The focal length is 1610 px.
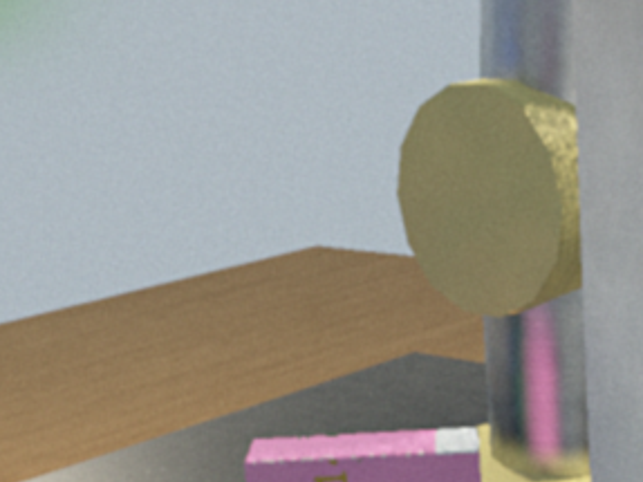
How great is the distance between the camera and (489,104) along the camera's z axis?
636mm

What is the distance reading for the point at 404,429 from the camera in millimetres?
874

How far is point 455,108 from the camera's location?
2.138 feet

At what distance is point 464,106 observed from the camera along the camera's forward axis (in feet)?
2.124

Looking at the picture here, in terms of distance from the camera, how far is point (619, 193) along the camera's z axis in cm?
51.6
